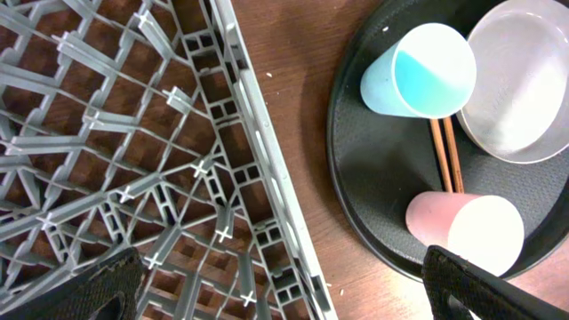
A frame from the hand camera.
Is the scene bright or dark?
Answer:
Bright enough to see clearly
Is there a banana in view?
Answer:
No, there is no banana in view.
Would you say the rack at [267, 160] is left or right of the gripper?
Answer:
Left
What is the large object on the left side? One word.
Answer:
Rack
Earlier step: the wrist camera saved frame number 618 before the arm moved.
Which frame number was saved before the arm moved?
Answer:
Frame number 618 was saved before the arm moved.
